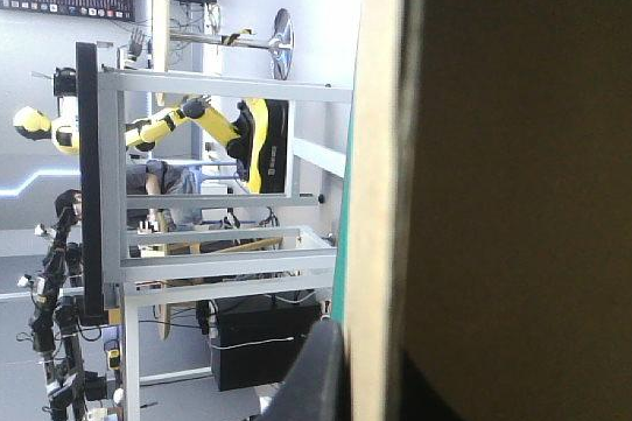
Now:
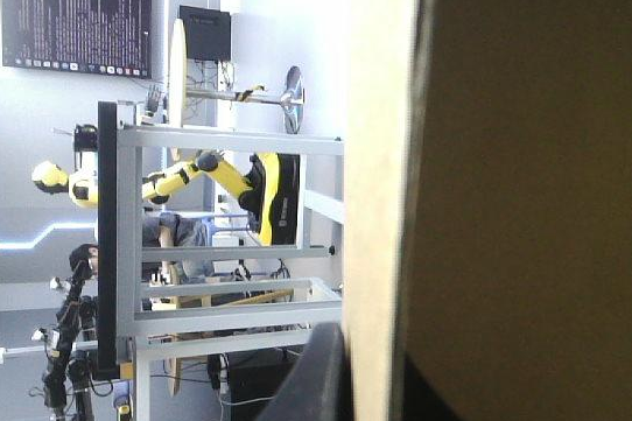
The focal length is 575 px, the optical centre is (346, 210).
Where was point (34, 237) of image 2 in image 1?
[18, 183]
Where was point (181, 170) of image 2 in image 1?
[166, 117]
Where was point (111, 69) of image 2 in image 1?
[92, 11]
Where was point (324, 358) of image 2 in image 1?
on the gripper
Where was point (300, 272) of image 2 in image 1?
[289, 220]
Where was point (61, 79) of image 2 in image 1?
[40, 22]
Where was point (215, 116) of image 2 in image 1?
[201, 60]
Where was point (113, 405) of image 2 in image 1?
[103, 349]
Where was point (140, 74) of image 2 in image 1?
[123, 16]
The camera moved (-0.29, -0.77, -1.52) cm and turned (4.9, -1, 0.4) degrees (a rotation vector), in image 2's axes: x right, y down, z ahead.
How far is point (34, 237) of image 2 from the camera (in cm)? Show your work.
Match in image 1: (18, 183)
Lens distortion: small
Corrected for the turn = (18, 183) rotated by (-4.9, 1, -0.4) degrees = (31, 234)
Disparity in x = 31 − 34 = -3 px, too small to triangulate
Depth ≈ 456.7 cm
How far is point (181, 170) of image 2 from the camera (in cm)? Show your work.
Match in image 1: (166, 117)
Lens distortion: small
Corrected for the turn = (166, 117) rotated by (-4.9, 1, -0.4) degrees = (178, 168)
Disparity in x = 178 − 181 = -3 px, too small to triangulate
Depth ≈ 340.2 cm
